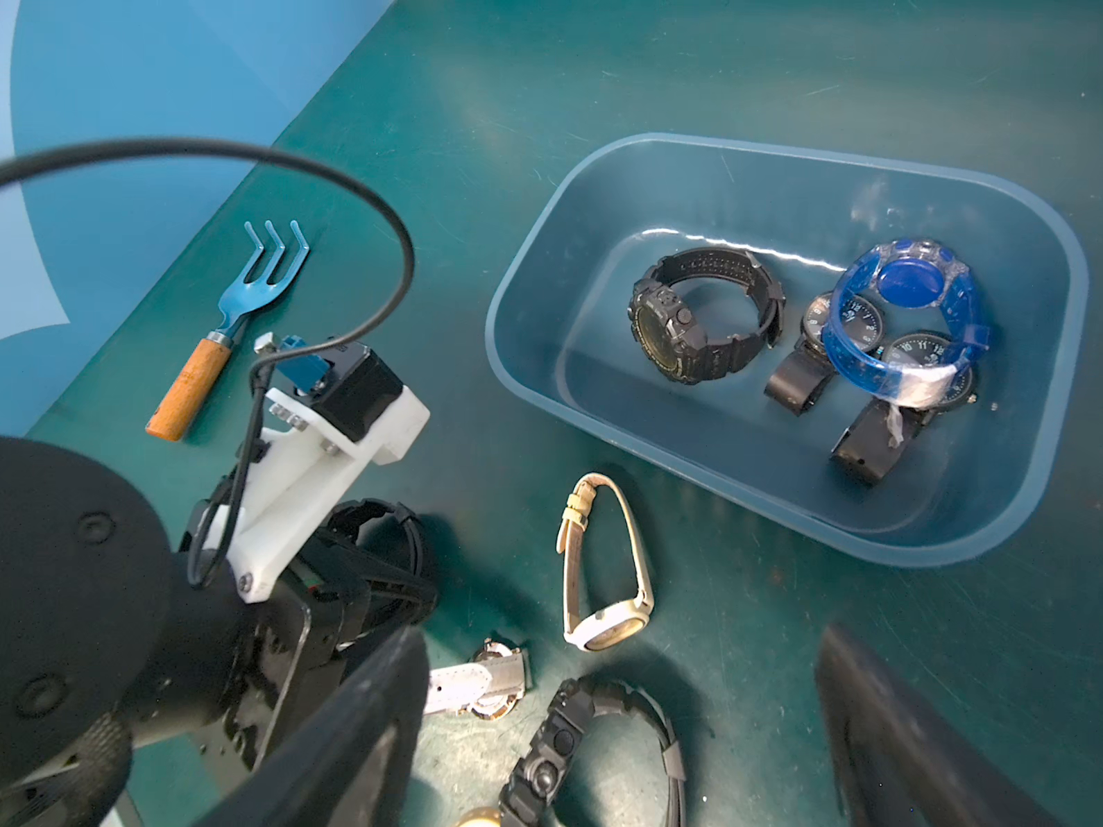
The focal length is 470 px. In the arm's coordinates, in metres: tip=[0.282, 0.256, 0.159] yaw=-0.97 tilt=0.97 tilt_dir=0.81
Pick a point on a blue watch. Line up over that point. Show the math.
Blue watch: at (918, 275)
Spot straight below the gripper: (696, 666)
Gap right in the image ≈ 0.125 m
Gap up in the image ≈ 0.161 m
Image right, in the arm's axes = (cos(yaw), sin(yaw)) = (cos(-0.97), sin(-0.97)) = (0.565, -0.825)
Image up, in the arm's axes = (-sin(yaw), cos(yaw)) = (0.825, 0.565)
Move = gap right · image right + gap up · image up = 0.125 · (0.565, -0.825) + 0.161 · (0.825, 0.565) = (0.203, -0.012) m
Target = tip + move = (0.282, 0.256) + (0.203, -0.012) = (0.485, 0.244) m
Distance to move = √(0.203² + (-0.012)²) = 0.203 m
Lined up before moving (within 0.02 m)? 0.203 ≥ 0.02, so no
